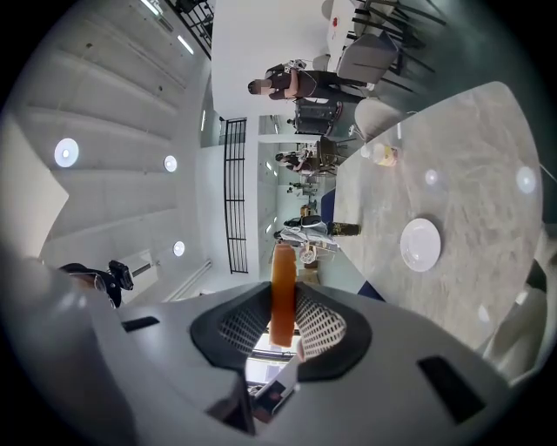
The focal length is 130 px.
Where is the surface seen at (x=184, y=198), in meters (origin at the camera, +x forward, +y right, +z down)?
(4.270, -3.709, -0.814)

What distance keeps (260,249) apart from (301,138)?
429.0 centimetres

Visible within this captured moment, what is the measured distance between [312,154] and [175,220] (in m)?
4.896

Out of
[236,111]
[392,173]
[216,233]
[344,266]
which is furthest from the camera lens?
[216,233]

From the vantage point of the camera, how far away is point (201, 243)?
16.654ft

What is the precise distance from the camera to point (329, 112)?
2501 mm

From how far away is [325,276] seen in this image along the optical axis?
153.09 inches

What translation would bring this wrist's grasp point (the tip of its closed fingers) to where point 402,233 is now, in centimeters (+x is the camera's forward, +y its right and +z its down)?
(23.9, 40.2, -0.6)

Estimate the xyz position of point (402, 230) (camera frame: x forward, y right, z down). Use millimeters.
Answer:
(353, 403, 36)

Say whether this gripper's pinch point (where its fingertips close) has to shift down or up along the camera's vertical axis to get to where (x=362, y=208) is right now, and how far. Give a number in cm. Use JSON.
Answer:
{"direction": "up", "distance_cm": 11.2}

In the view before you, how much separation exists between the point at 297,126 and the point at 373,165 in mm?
3679

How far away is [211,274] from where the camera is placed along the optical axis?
4.897 metres

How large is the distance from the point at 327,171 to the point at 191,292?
5753 mm

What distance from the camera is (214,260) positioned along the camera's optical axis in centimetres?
513.6

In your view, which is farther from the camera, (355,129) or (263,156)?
(263,156)

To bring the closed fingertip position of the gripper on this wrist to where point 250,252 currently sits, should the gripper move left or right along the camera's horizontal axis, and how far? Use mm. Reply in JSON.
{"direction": "left", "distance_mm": 1215}

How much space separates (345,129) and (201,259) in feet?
21.908

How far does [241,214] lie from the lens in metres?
4.695

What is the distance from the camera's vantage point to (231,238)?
4.873m

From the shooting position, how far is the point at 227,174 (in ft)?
14.517

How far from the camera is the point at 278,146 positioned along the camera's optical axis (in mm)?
5567

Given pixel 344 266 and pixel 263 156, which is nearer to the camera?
pixel 344 266

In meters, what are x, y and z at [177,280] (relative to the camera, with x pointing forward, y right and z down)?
(3.797, -3.833, 2.226)

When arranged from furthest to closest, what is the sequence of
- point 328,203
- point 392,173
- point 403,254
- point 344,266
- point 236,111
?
1. point 236,111
2. point 344,266
3. point 328,203
4. point 392,173
5. point 403,254

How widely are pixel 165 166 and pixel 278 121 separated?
4396 mm

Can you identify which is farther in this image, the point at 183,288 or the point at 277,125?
the point at 277,125

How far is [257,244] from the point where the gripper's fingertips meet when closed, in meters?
4.801
